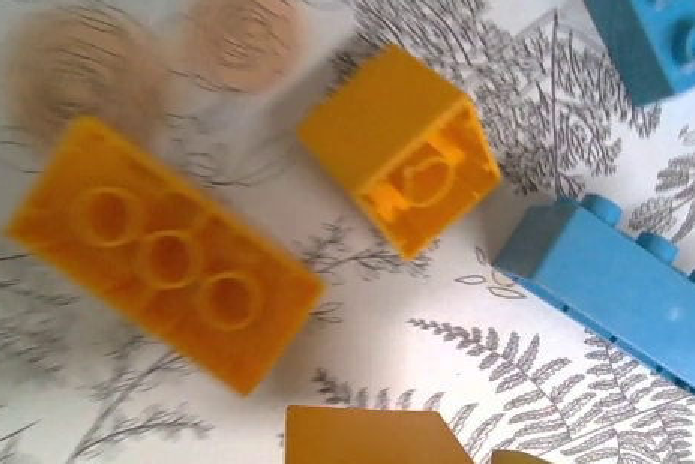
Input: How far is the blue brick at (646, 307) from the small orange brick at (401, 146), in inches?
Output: 2.5in
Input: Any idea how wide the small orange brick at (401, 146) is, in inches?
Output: 1.3in
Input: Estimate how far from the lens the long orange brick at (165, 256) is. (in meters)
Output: 0.131m
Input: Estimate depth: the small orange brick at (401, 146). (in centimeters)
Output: 11.9cm
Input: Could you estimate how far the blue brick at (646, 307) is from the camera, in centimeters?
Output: 12.6cm
